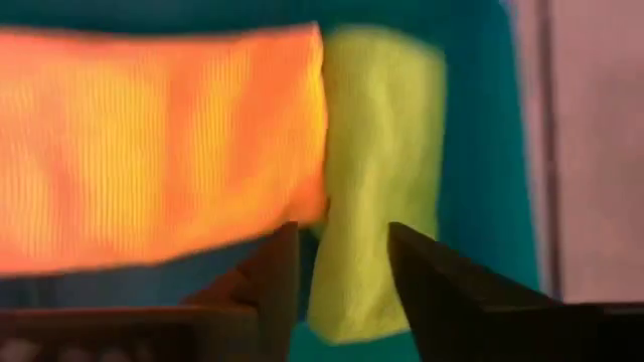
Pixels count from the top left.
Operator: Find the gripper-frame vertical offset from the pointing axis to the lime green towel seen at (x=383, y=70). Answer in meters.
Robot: 0.049 meters up
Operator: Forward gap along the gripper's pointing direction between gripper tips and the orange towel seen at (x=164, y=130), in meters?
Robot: approximately 0.051 meters
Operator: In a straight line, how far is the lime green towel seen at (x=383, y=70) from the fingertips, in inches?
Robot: approximately 3.9 inches
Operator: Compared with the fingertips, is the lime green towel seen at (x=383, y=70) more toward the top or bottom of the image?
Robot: top
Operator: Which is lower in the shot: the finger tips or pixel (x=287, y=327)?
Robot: pixel (x=287, y=327)
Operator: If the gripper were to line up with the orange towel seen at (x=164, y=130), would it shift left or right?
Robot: left
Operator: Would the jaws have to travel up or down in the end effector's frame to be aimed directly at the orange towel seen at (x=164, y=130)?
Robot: up
